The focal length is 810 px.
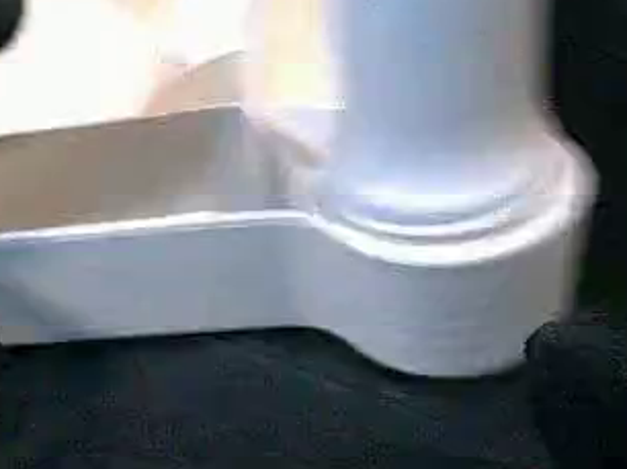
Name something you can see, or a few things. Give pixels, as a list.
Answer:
- socket (445, 263)

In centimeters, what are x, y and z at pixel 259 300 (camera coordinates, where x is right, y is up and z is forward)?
(-1.4, -1.6, 19.8)

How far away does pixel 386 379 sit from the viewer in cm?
18.7

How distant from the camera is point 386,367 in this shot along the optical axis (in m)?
0.190

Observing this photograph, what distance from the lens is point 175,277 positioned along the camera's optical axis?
0.636 feet

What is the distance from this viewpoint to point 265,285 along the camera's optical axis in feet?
0.641

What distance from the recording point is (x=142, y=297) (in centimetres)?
19.8

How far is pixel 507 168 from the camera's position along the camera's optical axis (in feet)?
0.554

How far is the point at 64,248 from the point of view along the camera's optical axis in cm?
18.8

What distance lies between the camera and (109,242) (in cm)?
18.7

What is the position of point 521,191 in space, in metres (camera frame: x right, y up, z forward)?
(0.041, 0.008, 0.170)
